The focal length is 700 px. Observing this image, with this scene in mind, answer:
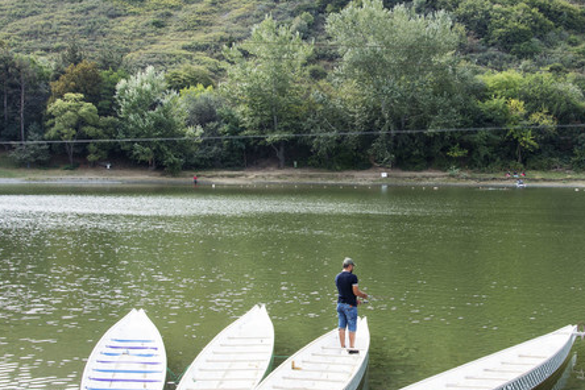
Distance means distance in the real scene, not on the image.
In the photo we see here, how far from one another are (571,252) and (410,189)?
115 ft

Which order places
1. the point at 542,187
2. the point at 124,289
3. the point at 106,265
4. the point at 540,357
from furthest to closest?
the point at 542,187 → the point at 106,265 → the point at 124,289 → the point at 540,357

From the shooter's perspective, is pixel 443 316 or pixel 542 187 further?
pixel 542 187

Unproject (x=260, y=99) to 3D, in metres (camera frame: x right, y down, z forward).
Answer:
(-3.28, -10.08, 74.94)

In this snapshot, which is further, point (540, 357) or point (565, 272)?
point (565, 272)

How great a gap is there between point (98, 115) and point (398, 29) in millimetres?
33922

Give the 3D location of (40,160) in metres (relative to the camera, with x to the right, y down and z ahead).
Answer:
(-27.02, -3.77, 78.82)

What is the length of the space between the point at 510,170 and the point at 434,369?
198 ft

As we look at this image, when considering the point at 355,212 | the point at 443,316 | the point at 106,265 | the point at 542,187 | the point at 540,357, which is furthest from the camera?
the point at 542,187

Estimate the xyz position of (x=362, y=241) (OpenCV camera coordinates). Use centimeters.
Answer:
(337, 221, 3313)

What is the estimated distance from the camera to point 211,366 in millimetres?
13859

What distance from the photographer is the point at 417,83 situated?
237ft

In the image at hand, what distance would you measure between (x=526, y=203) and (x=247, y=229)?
934 inches

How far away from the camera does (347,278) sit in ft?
48.1

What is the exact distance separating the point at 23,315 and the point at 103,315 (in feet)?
7.47

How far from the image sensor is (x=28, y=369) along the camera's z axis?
15.8 meters

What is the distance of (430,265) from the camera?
1072 inches

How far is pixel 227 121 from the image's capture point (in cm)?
7828

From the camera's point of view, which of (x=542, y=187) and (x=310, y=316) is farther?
(x=542, y=187)

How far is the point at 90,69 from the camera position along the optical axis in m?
81.6

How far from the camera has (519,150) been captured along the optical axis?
72.6m

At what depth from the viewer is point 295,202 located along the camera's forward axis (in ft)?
174

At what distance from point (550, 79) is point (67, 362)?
230 ft
